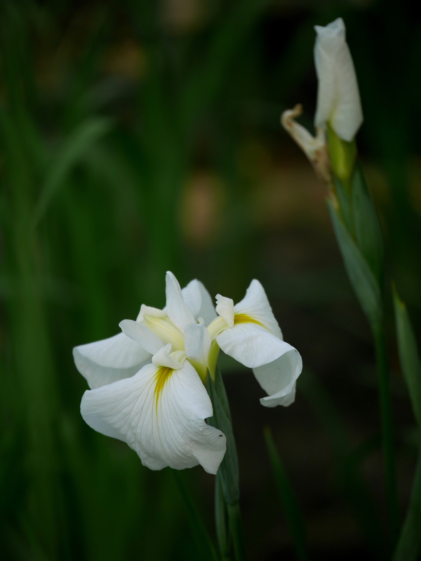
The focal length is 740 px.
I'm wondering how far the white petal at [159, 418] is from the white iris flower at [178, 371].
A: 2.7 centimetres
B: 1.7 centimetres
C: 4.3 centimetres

A

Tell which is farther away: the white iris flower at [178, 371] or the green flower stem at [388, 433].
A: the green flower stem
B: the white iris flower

A

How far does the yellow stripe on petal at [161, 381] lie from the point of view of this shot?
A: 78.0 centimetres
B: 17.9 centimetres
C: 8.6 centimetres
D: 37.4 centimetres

D

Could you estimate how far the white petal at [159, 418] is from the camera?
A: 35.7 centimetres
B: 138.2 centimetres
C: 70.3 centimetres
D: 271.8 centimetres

A

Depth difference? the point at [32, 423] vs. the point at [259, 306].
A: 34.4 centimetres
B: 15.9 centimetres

B

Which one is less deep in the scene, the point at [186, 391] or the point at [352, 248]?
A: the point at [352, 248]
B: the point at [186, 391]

B

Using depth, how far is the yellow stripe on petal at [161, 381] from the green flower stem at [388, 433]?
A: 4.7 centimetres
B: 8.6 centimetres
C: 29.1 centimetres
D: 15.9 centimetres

D

